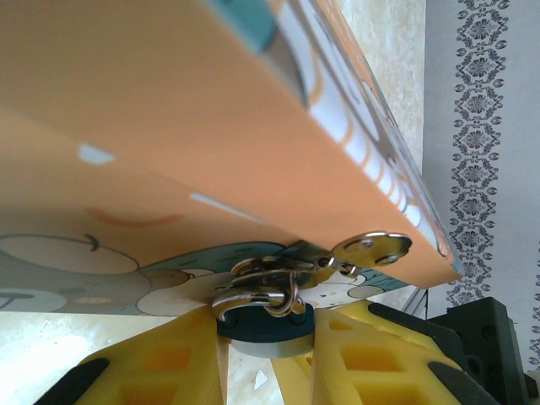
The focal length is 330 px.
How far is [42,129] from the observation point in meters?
0.032

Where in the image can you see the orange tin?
(170, 126)

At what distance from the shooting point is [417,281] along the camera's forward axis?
0.300ft

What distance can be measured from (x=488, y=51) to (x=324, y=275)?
640mm

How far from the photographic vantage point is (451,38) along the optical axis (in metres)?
0.566

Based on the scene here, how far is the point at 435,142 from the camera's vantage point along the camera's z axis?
1.988ft

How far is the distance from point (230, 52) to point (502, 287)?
2.344ft

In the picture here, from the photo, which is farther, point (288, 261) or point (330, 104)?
point (288, 261)

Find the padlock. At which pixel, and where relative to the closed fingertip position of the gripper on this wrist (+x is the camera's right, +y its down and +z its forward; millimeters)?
[257, 327], offset (-2, -4, -13)

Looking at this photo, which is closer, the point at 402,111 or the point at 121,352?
the point at 121,352

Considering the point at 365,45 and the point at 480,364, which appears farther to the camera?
the point at 365,45

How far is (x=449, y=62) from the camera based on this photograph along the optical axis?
0.574 metres

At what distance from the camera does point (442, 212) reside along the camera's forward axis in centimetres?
61.9

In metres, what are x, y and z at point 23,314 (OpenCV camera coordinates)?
(-0.086, 0.039, 0.117)

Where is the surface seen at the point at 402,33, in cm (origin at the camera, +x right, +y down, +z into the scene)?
(18.5, -23.0, 44.0)

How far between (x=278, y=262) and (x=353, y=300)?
0.235 ft

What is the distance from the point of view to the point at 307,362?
11.5 cm

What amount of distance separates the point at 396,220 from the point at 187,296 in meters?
0.061

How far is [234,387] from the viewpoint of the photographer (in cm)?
21.1
